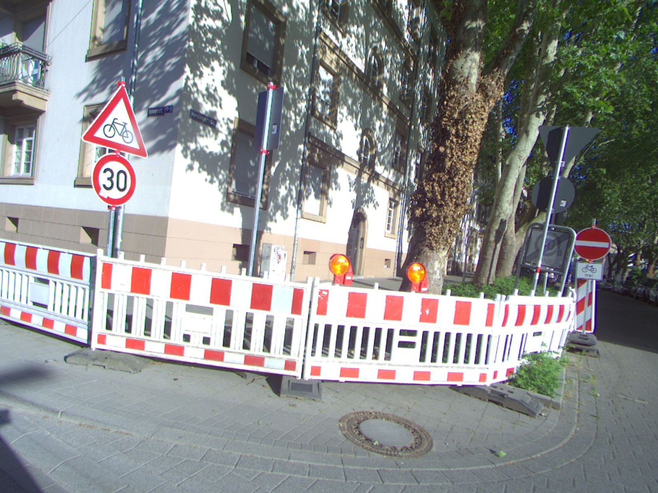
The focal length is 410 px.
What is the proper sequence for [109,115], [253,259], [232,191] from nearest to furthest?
[109,115] < [232,191] < [253,259]

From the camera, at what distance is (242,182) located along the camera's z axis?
10712mm

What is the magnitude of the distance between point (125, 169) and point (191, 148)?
173 inches

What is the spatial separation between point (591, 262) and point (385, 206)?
11.4m

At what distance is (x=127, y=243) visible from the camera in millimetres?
9185

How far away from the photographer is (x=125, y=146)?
4744 millimetres

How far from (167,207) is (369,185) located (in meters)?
10.3

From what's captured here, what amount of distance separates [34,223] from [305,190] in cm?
797

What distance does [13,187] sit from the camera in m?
12.1

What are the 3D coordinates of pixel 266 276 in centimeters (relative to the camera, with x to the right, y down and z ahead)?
(-176, 81, 1126)

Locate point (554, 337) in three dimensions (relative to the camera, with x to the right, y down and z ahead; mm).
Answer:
(3022, 1181, 5569)

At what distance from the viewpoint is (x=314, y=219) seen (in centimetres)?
1359

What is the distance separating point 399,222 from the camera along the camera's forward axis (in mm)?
20898

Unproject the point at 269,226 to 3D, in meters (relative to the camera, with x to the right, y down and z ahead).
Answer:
(-1.71, -0.54, 11.62)

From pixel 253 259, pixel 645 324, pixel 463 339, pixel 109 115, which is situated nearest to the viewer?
pixel 109 115

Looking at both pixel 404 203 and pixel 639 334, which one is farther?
pixel 404 203

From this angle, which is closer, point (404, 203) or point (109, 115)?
point (109, 115)

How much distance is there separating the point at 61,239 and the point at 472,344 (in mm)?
10593

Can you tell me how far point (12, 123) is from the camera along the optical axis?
1241cm

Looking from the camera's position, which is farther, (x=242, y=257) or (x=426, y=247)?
(x=242, y=257)

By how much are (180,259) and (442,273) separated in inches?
220

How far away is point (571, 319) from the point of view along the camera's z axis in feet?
19.4

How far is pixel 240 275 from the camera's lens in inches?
420
